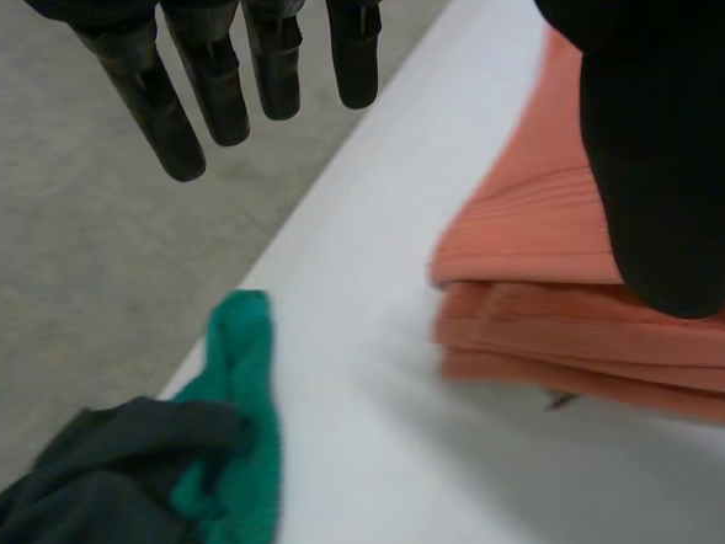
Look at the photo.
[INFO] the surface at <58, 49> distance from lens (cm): 59
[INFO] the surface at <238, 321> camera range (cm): 51
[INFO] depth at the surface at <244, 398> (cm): 40
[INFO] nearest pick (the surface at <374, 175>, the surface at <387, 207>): surface at <387, 207>
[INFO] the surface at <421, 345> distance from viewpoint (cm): 31
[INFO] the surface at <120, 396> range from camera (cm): 67
